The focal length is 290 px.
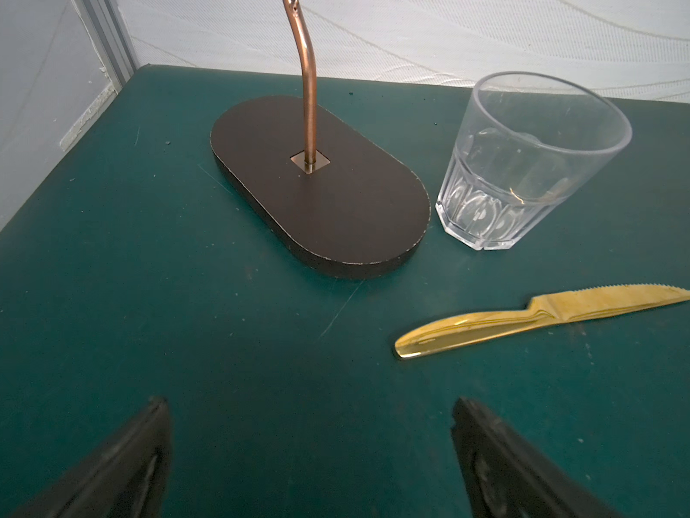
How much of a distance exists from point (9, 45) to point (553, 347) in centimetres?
46.1

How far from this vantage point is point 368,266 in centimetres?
19.1

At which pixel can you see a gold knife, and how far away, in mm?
[544, 318], 199 mm

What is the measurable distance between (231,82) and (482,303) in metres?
0.35

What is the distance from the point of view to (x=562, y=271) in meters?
0.23

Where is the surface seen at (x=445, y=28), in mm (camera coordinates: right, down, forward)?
(110, -240, 330)

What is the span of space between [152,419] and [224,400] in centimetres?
7.6

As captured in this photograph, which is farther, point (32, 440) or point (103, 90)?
point (103, 90)

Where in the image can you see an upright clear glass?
(530, 165)

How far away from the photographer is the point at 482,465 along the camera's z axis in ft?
0.29

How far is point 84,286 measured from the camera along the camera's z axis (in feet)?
0.58

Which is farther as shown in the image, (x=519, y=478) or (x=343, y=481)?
(x=343, y=481)

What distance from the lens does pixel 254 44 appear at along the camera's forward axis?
0.33 metres

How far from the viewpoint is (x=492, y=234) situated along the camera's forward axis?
0.21 metres

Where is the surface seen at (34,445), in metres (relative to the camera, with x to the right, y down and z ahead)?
(-0.152, 0.086, 0.129)

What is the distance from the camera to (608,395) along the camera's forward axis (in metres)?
0.18

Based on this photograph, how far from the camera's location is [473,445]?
3.54 inches

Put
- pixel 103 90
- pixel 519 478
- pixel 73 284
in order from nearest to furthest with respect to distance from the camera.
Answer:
pixel 519 478
pixel 73 284
pixel 103 90

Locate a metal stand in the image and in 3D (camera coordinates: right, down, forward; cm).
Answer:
(319, 201), at (-2.0, -4.0, 21.5)

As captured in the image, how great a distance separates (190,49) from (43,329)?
1.086 ft
